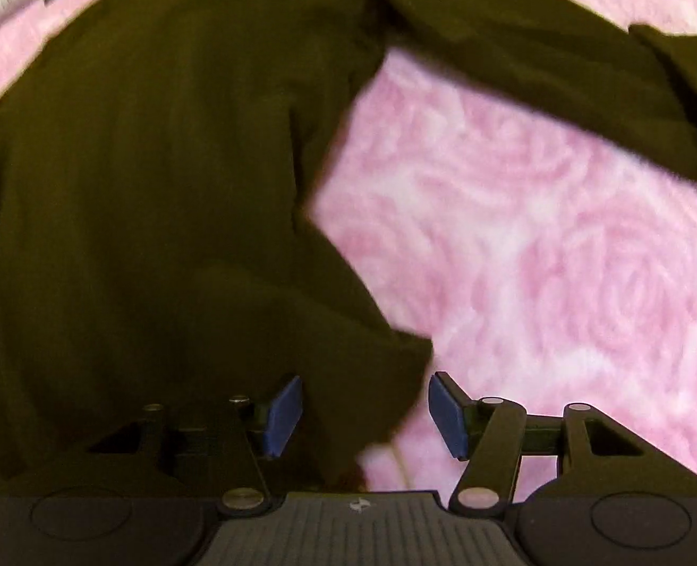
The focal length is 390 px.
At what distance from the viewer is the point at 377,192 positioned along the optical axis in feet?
0.672

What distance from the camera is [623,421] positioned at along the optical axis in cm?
15.5

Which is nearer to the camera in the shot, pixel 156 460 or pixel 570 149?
pixel 156 460

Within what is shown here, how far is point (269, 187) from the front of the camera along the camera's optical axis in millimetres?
171

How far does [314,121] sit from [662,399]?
0.247m

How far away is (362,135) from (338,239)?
6.5 cm

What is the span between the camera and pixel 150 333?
0.159m

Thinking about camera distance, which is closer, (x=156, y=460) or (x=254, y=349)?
(x=156, y=460)

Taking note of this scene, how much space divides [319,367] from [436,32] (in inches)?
8.35

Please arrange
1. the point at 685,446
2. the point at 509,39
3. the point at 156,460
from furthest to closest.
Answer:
the point at 509,39 → the point at 685,446 → the point at 156,460

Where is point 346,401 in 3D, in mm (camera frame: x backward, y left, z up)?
(-154, 1, -47)

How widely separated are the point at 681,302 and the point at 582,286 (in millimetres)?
68

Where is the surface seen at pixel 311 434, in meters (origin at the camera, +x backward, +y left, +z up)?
(-0.155, 0.016, -0.062)

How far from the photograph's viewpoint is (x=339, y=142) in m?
0.216

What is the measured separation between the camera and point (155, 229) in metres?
0.167

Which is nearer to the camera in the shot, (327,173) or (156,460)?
(156,460)

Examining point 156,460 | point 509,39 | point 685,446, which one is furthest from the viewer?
point 509,39

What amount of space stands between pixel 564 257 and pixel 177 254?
7.36 inches

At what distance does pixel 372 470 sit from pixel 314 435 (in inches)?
1.45

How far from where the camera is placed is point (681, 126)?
0.184m

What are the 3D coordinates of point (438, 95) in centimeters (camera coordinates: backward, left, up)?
(-21.5, -5.3, 11.3)

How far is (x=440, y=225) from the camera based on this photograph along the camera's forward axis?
19.5 centimetres

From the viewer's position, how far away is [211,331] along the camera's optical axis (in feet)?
0.508
